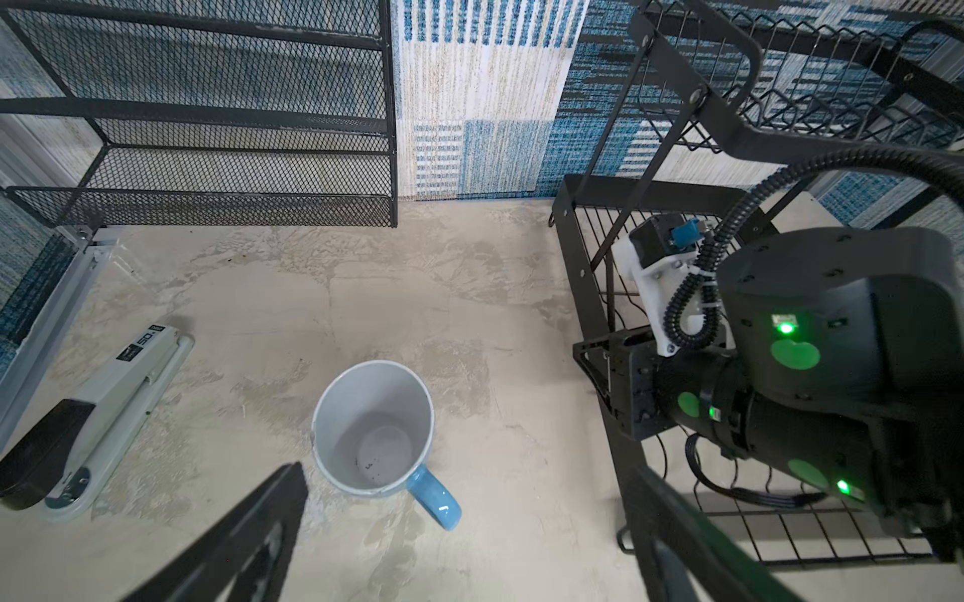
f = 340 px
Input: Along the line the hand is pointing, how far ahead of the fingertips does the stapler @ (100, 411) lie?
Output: 13.7 cm
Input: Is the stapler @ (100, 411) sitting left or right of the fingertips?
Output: left
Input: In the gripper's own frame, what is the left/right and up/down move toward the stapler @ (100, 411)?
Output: left 29.1 cm; down 11.3 cm
